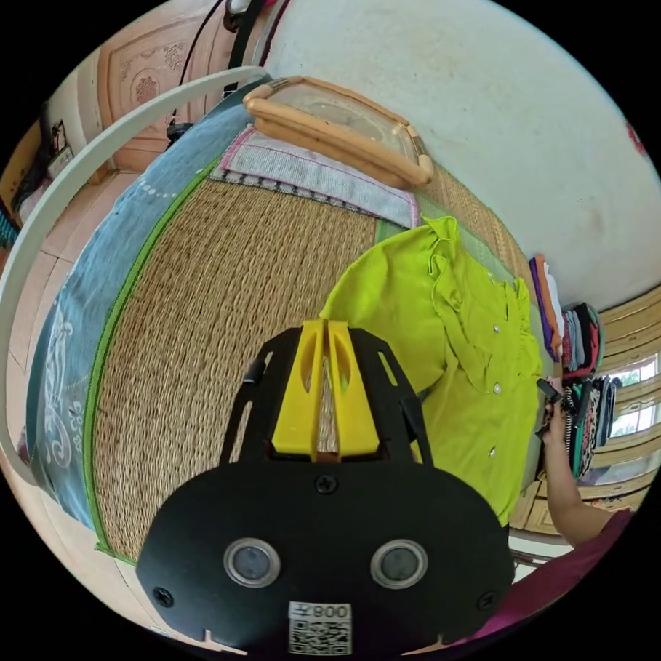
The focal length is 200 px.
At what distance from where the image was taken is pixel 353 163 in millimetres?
376

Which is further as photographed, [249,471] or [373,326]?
[373,326]

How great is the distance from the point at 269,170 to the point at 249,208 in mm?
92

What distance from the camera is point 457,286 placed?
1.346 feet

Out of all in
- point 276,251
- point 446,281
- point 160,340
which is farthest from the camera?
point 446,281

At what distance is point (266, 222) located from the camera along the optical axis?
0.994ft

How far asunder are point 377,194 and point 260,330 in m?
0.367

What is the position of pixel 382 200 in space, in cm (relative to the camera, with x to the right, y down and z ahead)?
(11.1, -27.7, 37.7)

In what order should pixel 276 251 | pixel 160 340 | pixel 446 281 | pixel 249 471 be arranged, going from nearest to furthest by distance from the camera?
pixel 249 471, pixel 160 340, pixel 276 251, pixel 446 281

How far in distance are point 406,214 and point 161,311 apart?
49.7cm

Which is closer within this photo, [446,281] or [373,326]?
[373,326]

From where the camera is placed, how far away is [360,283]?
0.330 metres

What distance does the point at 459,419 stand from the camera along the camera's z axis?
1.240ft

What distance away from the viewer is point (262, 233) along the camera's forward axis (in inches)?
11.70

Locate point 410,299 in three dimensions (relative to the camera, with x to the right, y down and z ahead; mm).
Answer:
(150, -57, 365)

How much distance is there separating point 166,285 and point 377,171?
0.488 meters

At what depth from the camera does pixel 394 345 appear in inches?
13.31

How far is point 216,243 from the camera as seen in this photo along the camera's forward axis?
262 mm

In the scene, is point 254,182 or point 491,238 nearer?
point 254,182

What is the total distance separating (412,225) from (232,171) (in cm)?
39.2

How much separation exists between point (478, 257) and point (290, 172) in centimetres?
62.4

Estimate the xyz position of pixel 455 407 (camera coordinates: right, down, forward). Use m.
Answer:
(0.272, 0.166, 0.377)

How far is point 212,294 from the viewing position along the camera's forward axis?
251 millimetres
